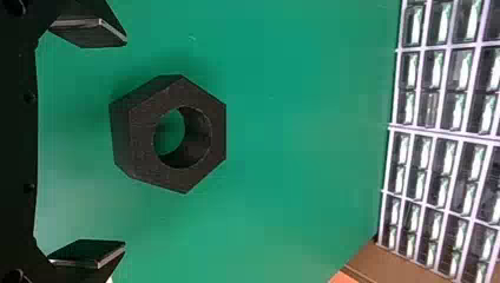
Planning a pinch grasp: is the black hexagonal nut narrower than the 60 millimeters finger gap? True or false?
false
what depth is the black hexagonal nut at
That's 207 millimeters.
